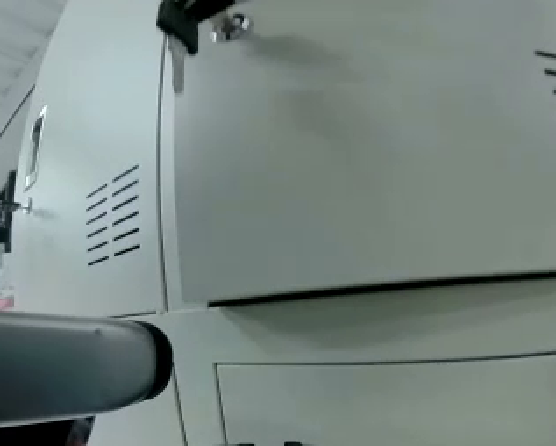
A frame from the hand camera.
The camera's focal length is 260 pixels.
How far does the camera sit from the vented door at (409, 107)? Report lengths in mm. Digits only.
101
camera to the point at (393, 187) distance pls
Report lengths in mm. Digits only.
96
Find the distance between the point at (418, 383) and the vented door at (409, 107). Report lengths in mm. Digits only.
109
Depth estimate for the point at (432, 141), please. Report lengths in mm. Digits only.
95
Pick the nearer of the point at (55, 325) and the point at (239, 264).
point at (55, 325)
